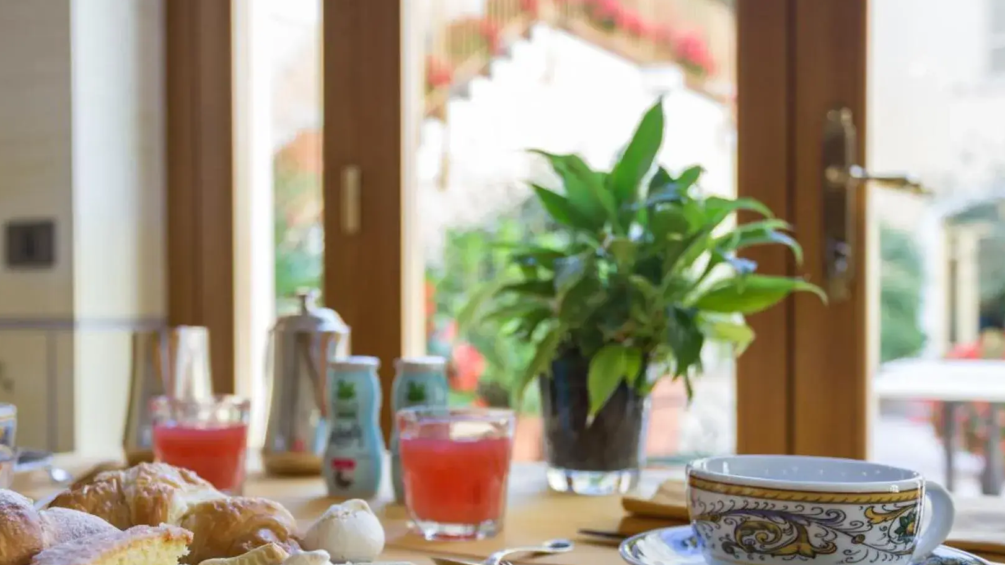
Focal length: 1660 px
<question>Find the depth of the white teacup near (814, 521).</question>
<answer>around 68.6 cm</answer>
